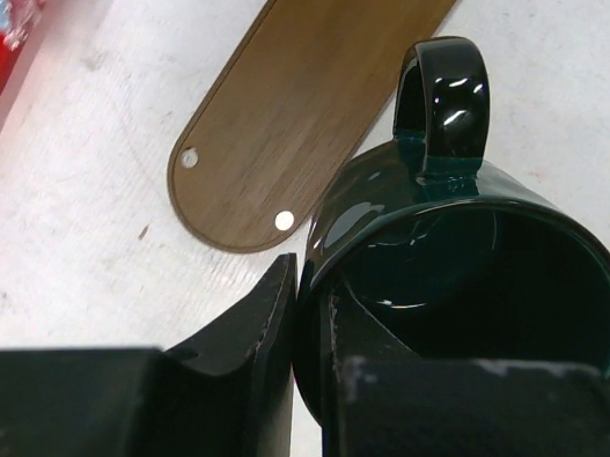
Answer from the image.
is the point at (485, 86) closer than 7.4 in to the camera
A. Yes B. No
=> A
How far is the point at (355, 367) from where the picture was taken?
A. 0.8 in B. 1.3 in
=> B
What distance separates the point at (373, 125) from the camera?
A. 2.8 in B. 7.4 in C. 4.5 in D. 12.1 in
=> D
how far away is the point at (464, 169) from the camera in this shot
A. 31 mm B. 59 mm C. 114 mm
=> C
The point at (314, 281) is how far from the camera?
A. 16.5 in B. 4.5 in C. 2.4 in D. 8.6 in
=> B
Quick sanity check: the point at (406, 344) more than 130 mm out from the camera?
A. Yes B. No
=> A
